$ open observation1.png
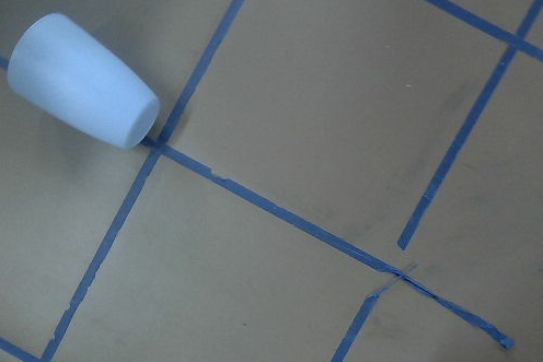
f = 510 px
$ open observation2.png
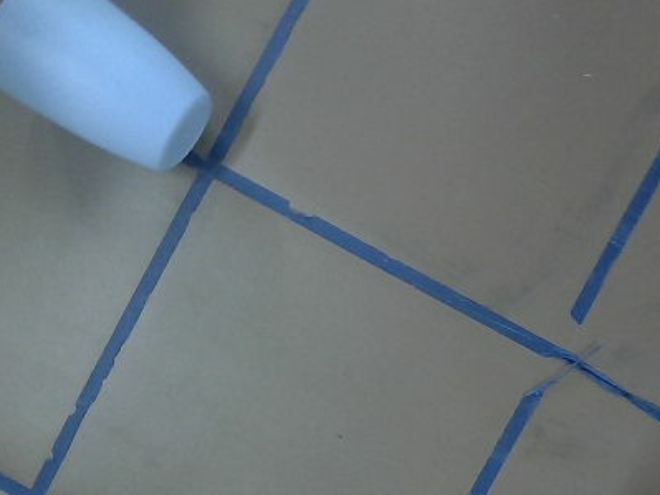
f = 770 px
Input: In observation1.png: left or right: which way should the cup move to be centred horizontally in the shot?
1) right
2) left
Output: 1)
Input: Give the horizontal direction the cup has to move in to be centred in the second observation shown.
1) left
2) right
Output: 2)
